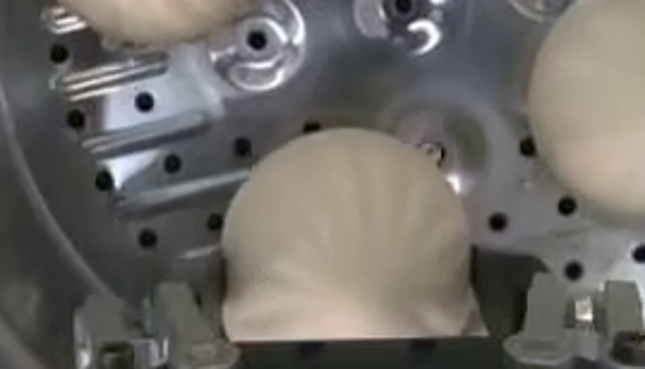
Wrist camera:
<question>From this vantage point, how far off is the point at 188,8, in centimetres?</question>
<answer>23.5 cm</answer>
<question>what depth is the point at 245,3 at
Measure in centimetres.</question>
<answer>25.3 cm</answer>
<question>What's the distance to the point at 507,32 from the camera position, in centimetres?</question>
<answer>26.4 cm</answer>
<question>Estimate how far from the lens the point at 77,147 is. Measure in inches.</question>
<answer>10.8 in</answer>
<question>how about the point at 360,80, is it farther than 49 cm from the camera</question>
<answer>no</answer>
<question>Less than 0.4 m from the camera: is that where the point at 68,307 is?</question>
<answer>yes</answer>
